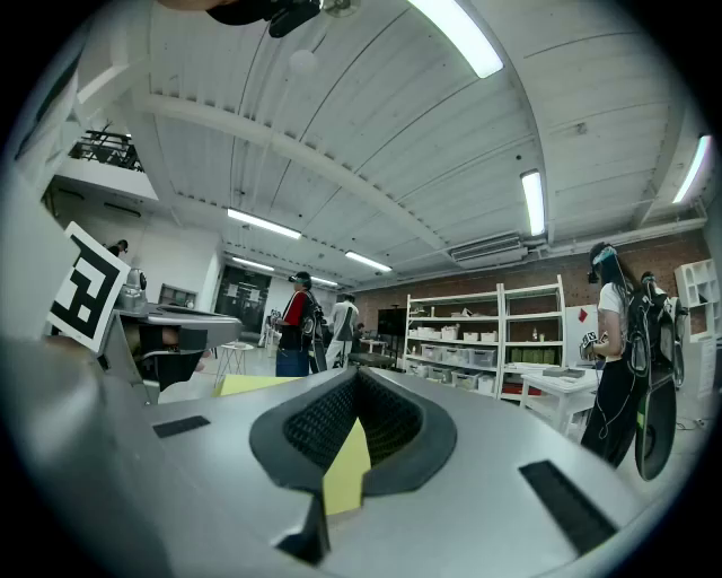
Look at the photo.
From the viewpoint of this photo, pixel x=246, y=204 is 2.51m away.
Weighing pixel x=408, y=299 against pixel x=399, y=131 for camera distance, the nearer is pixel x=399, y=131.
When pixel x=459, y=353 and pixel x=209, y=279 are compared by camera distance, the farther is pixel x=209, y=279.
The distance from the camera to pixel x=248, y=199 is 2.37m.
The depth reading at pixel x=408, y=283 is 4.86m.
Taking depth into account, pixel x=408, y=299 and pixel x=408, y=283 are 1.07m apart.
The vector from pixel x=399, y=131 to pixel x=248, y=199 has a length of 2.51m.
